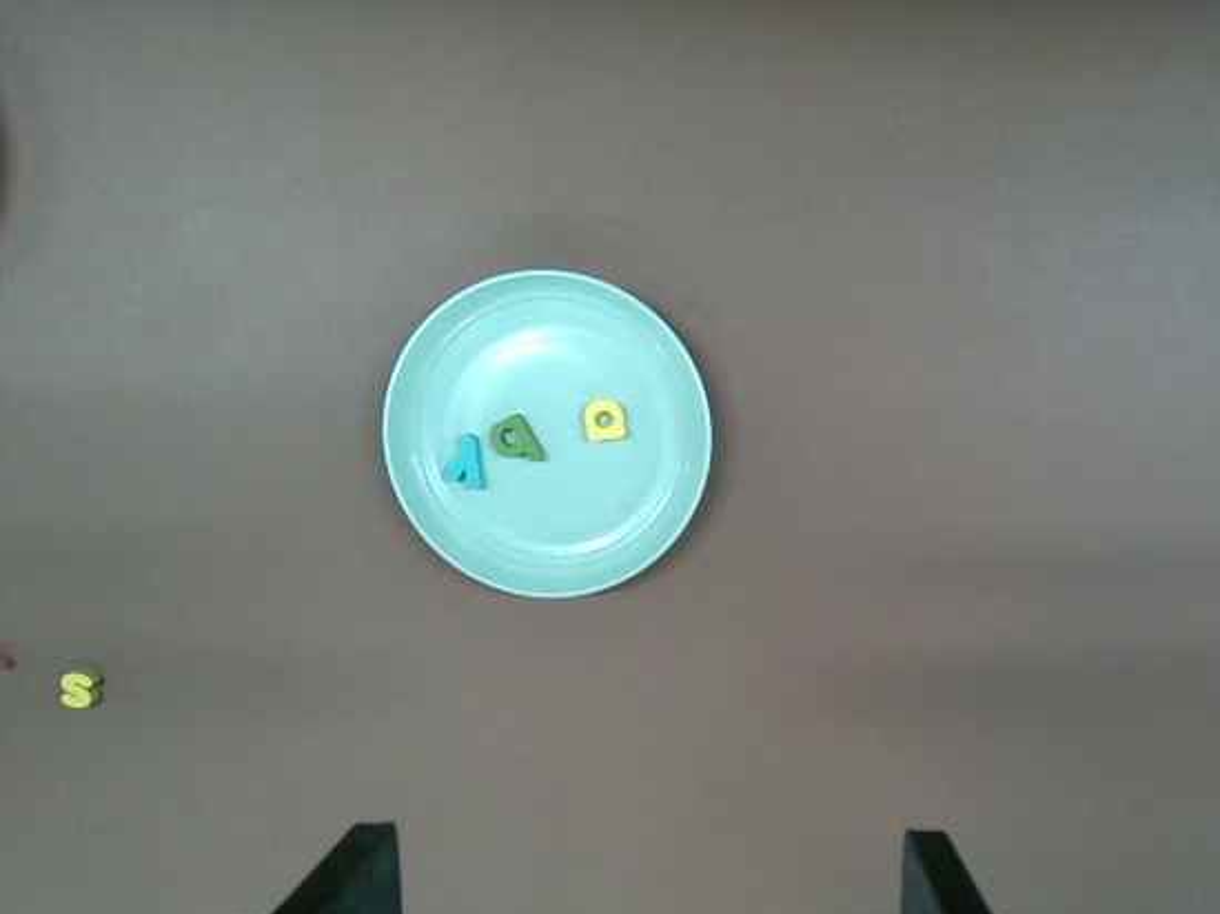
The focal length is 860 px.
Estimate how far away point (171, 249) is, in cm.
52.0
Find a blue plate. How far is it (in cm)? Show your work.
Position in the image: (555, 504)
Endpoints: (384, 433), (710, 433)
Apparent size = 710 - 384 = 326 px
Physical size ~ 19.8 cm
Distance = focal length * physical size / apparent size = 860 * 19.8 / 326 = 52.2 cm
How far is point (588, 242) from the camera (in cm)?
52.5
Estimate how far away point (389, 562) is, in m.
0.561
